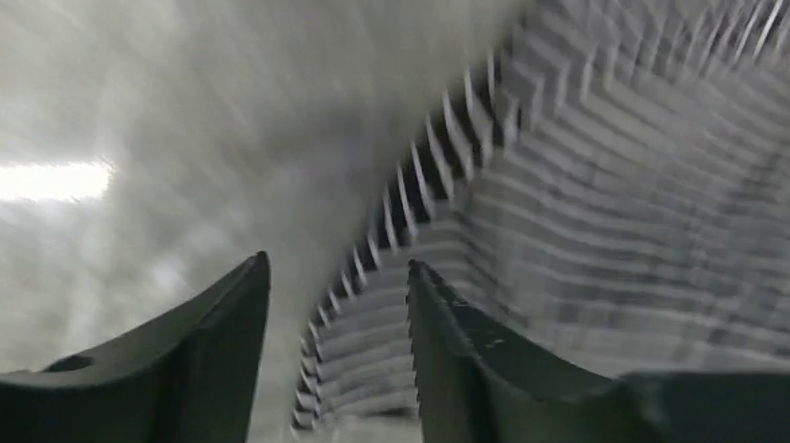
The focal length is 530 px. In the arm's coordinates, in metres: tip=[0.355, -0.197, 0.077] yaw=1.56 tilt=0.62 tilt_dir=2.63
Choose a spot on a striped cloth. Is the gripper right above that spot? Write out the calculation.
Striped cloth: at (594, 189)
Where the gripper would land: (291, 199)
Offset right in the image: about 0.145 m
Offset up in the image: about -0.008 m
Image right, in the arm's axes = (cos(yaw), sin(yaw)) = (cos(1.56), sin(1.56)) = (0.011, 1.000)
Image up, in the arm's axes = (-sin(yaw), cos(yaw)) = (-1.000, 0.011)
Move = offset right * image right + offset up * image up = 0.145 * (0.011, 1.000) + (-0.008) * (-1.000, 0.011) = (0.010, 0.145) m
Goal = tip + move = (0.355, -0.197) + (0.010, 0.145) = (0.365, -0.052) m
Distance to move = sqrt(0.010^2 + 0.145^2) = 0.145 m
Lined up (within 0.02 m)? 0.145 >= 0.02, so no
